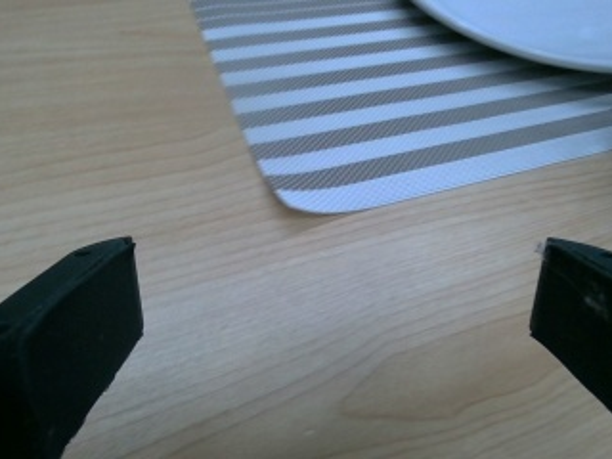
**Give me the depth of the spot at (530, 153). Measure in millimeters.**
Estimated at 200 mm.

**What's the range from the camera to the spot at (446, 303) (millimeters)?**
It's about 148 mm away.

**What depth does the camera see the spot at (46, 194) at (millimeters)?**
I'd say 160 mm.

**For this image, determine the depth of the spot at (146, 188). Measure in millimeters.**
Roughly 167 mm from the viewpoint.

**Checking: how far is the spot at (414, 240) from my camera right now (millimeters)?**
Close to 164 mm.

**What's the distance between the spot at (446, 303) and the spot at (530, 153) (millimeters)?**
They're about 99 mm apart.

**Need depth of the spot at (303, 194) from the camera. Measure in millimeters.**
That's 168 mm.

